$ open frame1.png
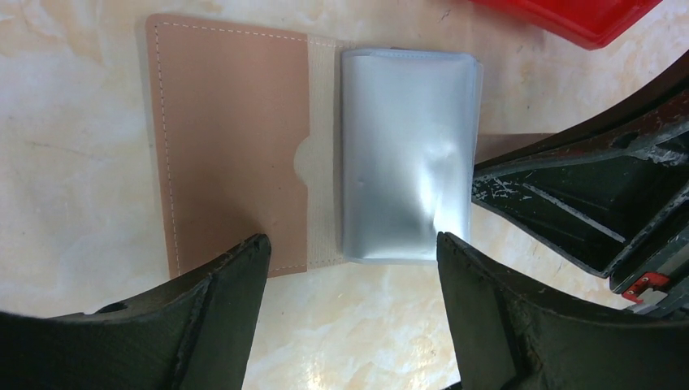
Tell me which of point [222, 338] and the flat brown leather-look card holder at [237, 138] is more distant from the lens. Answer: The flat brown leather-look card holder at [237, 138].
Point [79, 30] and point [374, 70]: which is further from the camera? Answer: Point [374, 70].
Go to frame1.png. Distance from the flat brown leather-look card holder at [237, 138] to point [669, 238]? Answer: Roughly 170 millimeters.
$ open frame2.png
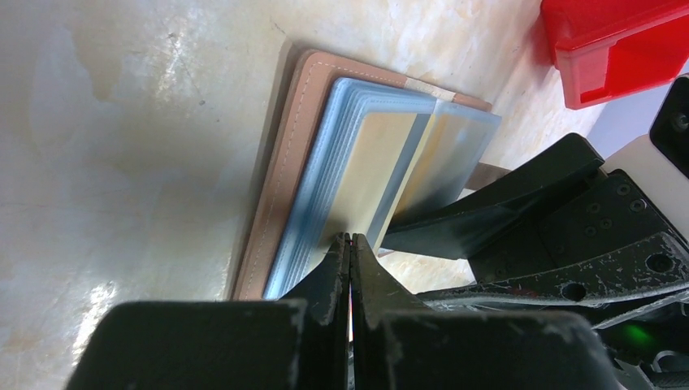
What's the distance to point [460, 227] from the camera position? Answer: Roughly 197 millimeters.
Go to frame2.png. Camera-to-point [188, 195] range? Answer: Roughly 99 millimeters.
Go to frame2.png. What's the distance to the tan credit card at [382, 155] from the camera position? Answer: Roughly 147 millimeters.
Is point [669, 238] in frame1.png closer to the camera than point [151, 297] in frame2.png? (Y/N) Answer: N.
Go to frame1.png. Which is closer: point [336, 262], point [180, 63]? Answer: Point [180, 63].
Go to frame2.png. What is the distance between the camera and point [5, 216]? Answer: Roughly 71 millimeters.
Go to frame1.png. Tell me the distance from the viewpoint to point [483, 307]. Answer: Roughly 96 millimeters.
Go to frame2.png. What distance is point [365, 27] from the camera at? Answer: Roughly 117 millimeters.
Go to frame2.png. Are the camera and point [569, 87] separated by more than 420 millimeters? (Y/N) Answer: N.
